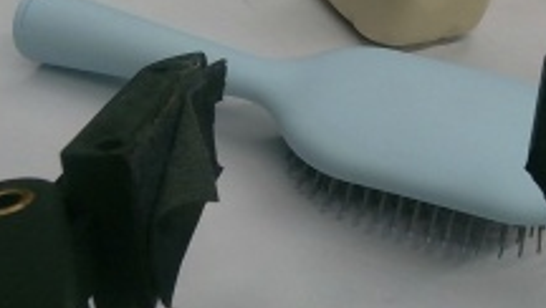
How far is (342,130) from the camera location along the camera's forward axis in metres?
0.182

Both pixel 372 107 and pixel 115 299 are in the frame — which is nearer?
pixel 115 299

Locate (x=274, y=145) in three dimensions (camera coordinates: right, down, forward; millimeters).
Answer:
(1, -4, 223)

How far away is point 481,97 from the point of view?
0.191 m

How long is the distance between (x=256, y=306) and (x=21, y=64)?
14.4cm

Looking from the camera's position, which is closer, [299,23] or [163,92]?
[163,92]

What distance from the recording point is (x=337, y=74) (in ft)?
0.655

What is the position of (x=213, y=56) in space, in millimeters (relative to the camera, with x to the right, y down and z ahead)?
(-22, -37, 209)

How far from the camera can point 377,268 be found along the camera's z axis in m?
0.188

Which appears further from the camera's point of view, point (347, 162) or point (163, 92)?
point (347, 162)

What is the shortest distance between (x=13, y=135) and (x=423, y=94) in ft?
0.488

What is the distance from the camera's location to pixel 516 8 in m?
0.332

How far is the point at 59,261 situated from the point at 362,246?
0.141 meters

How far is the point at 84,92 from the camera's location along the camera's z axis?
231 mm

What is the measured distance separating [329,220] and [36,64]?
0.139m

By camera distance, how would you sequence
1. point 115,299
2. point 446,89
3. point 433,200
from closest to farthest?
point 115,299
point 433,200
point 446,89

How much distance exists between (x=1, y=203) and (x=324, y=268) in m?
0.124

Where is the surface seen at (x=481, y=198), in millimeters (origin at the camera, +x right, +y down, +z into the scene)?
(66, 14, 167)

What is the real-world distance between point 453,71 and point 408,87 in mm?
23

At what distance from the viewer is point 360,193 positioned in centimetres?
20.9

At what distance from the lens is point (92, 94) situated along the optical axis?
23.1 cm

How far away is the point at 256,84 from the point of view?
0.202 meters

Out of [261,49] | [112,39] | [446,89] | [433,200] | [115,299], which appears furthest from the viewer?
[261,49]
